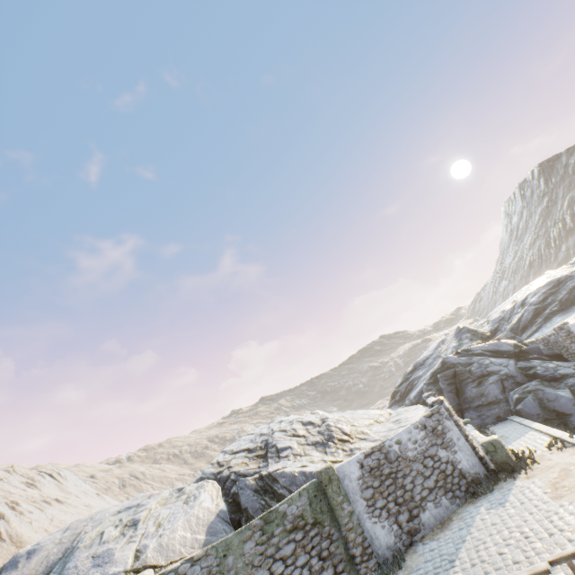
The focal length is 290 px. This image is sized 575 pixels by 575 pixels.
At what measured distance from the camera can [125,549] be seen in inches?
395

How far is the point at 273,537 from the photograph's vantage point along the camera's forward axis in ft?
29.8

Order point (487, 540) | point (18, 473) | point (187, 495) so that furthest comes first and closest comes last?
point (18, 473) → point (187, 495) → point (487, 540)

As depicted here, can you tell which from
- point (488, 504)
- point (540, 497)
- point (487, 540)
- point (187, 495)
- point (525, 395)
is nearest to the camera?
point (487, 540)

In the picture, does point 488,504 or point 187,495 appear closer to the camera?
point 488,504

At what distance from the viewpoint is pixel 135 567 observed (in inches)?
366

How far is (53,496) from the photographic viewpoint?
3991 cm

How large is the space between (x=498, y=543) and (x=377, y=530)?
3537 mm

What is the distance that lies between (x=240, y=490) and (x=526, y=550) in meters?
10.1

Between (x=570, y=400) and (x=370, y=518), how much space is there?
1356 cm

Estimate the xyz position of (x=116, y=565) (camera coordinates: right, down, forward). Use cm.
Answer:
(-560, 909, 940)

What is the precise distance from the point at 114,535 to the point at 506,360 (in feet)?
75.8

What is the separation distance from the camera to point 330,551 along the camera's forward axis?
9.12 metres

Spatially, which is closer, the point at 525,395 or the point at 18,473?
the point at 525,395

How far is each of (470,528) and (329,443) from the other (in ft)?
30.5

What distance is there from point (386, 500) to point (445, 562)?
238 cm

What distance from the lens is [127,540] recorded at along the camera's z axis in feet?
34.7

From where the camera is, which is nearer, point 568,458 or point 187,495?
point 568,458

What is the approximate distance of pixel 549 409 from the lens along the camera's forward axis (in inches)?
623

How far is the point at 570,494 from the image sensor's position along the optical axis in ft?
26.1

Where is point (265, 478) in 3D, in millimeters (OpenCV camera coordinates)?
(-977, 8472, 12758)

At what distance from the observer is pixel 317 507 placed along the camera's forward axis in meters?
9.69

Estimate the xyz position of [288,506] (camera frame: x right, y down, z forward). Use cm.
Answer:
(4, 729, 958)
